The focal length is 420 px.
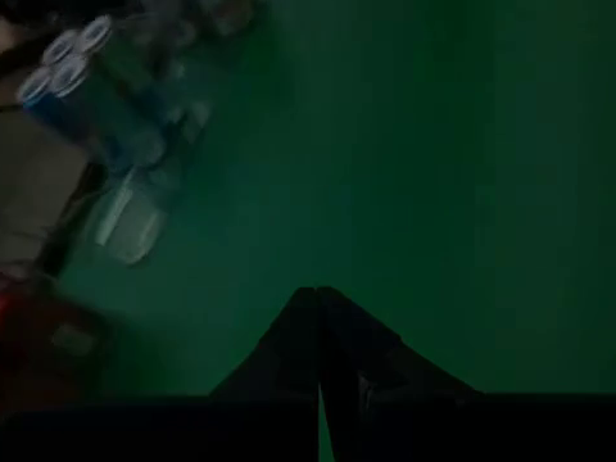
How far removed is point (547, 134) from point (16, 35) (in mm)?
4490

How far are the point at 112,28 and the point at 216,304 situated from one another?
307mm

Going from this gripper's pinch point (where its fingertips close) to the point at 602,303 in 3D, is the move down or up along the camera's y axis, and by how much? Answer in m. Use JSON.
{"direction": "down", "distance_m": 0.024}

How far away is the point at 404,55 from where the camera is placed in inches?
16.77

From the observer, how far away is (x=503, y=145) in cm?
34.0

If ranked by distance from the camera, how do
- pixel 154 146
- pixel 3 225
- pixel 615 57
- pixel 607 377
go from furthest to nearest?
pixel 3 225
pixel 154 146
pixel 615 57
pixel 607 377

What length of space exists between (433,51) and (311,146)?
14.9 centimetres

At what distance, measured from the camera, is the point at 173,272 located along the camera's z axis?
406 mm

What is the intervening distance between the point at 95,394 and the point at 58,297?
3.88 inches

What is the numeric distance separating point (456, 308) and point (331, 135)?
20.5 centimetres

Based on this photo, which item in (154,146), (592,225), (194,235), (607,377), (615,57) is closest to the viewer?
(607,377)

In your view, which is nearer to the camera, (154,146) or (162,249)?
(162,249)

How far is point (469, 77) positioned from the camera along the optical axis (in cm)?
38.4

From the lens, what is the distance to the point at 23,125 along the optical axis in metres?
2.591

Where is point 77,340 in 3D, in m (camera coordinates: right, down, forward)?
(-0.214, 0.102, 0.365)

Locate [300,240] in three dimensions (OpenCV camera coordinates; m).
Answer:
(-0.007, 0.009, 0.368)

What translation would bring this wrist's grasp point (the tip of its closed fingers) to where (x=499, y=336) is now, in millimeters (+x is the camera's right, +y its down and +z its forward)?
(122, 48, 167)

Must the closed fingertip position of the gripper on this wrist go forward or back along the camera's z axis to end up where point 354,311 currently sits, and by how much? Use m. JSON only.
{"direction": "back", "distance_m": 0.022}

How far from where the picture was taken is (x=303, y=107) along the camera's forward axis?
0.448m

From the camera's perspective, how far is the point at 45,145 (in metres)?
2.335

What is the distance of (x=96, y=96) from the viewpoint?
0.409 meters

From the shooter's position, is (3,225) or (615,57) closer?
(615,57)

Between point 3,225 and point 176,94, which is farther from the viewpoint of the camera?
point 3,225

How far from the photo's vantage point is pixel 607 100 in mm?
326

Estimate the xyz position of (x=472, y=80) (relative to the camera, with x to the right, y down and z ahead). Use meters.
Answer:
(0.145, -0.133, 0.381)

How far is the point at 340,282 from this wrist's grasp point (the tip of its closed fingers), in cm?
22.8

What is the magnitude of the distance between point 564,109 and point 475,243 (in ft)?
0.422
